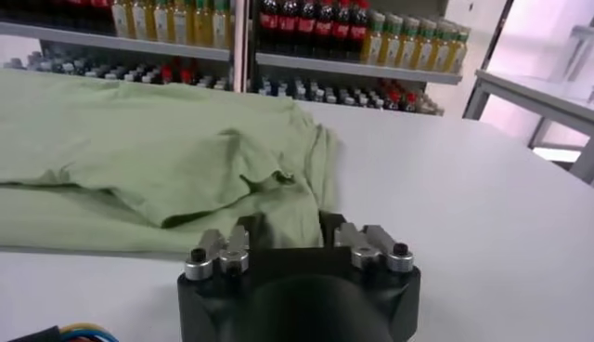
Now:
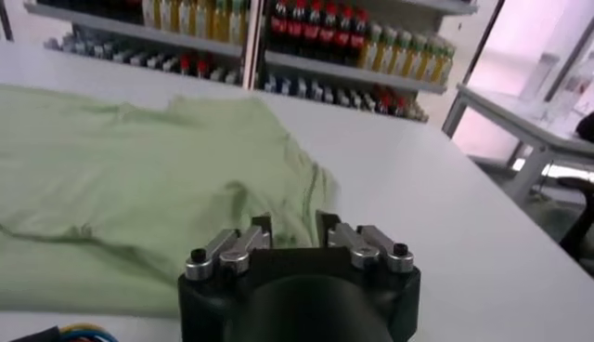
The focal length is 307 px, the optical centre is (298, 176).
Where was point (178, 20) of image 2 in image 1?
[155, 26]
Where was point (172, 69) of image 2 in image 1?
[153, 81]
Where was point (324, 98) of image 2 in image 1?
[326, 99]
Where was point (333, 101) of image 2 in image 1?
[336, 102]
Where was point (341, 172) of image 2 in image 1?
[394, 212]
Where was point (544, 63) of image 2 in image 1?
[574, 38]
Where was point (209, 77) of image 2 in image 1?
[195, 85]
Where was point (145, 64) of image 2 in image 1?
[122, 78]
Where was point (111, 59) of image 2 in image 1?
[83, 75]
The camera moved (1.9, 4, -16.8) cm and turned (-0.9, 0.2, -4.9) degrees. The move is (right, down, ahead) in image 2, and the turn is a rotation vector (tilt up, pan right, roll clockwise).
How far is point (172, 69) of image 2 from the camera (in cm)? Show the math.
Match in image 1: (153, 81)
Lens distortion: small
Corrected for the turn = (153, 81) rotated by (0.9, -0.2, 4.9) degrees = (160, 63)
Parallax in x = 160 - 172 = -12 px
Pixels from centre = 160 - 298 = -138 px
Depth = (focal length * move right - pixels from centre * move ahead) / parallax = (307 * 1.9 - (-138) * (-16.8)) / (-12) = (583.3 - 2318.4) / (-12) = -1735.1 / (-12) = 144.6 cm
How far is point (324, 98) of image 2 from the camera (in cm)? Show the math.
Match in image 1: (326, 99)
Lens distortion: small
Corrected for the turn = (326, 99) rotated by (0.9, -0.2, 4.9) degrees = (332, 97)
Parallax in x = 332 - 324 = 8 px, too small to triangulate
Estimated depth ≈ 150.9 cm
